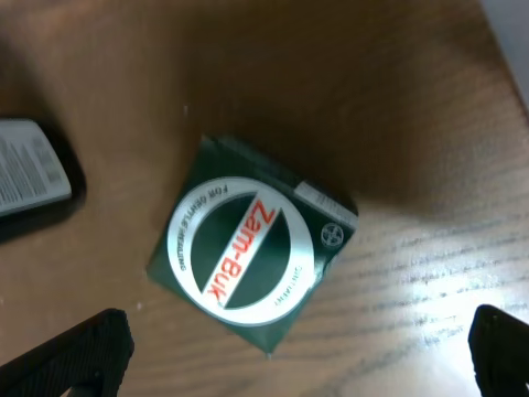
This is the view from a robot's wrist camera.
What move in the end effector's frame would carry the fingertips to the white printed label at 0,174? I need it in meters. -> Left 0.106 m; up 0.023 m; forward 0.049 m.
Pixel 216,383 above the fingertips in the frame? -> No.
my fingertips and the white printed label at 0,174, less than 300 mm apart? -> Yes.
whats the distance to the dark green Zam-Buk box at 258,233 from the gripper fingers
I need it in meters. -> 0.039 m.
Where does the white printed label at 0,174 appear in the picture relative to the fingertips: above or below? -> Above.
